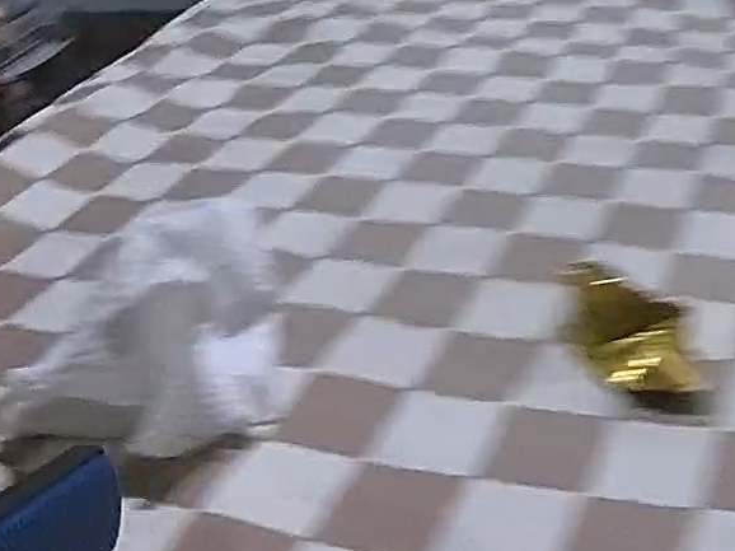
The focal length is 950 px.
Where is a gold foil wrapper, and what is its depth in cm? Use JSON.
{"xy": [633, 344], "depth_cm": 36.2}
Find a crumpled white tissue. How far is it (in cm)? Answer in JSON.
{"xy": [182, 337], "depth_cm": 31.2}
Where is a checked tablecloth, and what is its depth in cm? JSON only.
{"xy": [691, 134], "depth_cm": 54.9}
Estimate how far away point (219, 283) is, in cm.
36.6
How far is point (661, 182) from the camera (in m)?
0.501
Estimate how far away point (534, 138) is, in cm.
55.4
